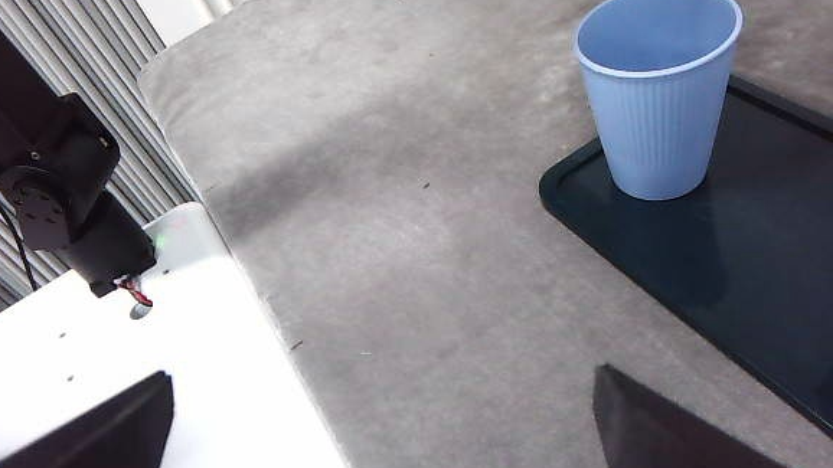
The gripper lines up with the tray at pixel (761, 251) by moving to the right.
Horizontally in the image, the tray at pixel (761, 251) is, relative to the white platform at pixel (199, 438), to the right.
The vertical direction in the picture that takes the tray at pixel (761, 251) to the white platform at pixel (199, 438) is down.
